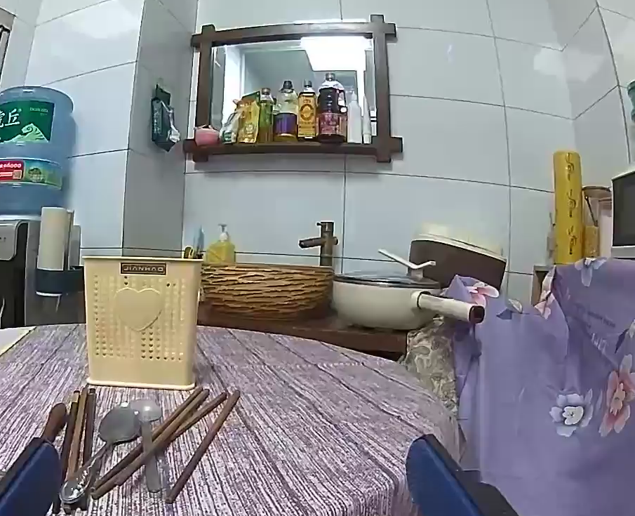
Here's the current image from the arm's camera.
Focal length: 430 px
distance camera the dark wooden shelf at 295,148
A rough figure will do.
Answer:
143 centimetres
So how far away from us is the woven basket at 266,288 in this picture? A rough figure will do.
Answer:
107 centimetres
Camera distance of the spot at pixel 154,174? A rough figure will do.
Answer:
132 centimetres
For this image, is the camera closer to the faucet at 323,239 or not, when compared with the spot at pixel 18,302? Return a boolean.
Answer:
false
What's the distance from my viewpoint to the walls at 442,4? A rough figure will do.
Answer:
144 centimetres
